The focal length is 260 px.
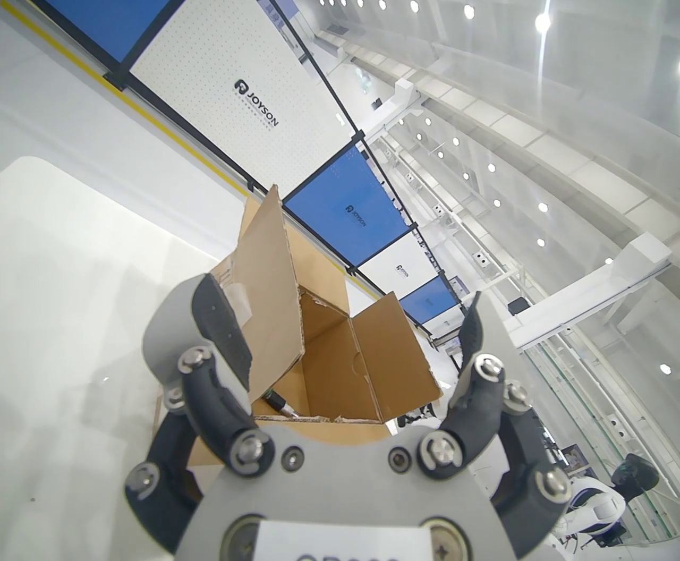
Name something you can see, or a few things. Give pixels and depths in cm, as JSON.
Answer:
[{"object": "box", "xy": [330, 340], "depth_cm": 59.1}]

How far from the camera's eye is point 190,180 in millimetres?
1760

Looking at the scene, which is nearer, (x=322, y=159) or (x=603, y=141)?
(x=322, y=159)

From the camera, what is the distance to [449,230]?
272.46 inches

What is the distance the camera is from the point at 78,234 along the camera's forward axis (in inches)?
13.35

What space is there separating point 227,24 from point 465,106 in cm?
665.6

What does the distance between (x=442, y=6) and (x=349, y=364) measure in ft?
27.052

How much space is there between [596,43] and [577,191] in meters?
2.709

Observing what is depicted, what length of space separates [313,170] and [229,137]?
2.598 ft

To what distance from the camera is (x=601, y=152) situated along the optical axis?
450.8 cm

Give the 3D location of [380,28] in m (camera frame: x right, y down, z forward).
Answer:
(0.968, -7.342, 6.944)

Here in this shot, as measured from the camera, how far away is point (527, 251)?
6.687 metres

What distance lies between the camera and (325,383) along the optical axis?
1.788 feet

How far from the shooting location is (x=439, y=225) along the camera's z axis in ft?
22.878

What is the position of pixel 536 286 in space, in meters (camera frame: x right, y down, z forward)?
(4.918, 0.143, 6.423)

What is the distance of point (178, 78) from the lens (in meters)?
1.712

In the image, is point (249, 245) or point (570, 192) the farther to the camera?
point (570, 192)

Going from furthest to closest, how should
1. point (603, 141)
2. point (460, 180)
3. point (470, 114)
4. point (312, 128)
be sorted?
point (460, 180)
point (470, 114)
point (603, 141)
point (312, 128)
